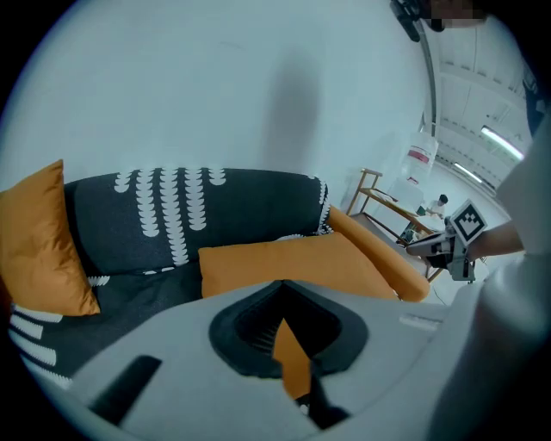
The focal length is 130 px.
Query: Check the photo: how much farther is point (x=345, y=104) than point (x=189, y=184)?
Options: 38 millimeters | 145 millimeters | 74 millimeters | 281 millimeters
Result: 145 millimeters
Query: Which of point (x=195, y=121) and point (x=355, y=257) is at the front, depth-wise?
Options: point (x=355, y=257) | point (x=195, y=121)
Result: point (x=195, y=121)
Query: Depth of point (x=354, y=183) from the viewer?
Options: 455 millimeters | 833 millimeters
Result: 833 millimeters
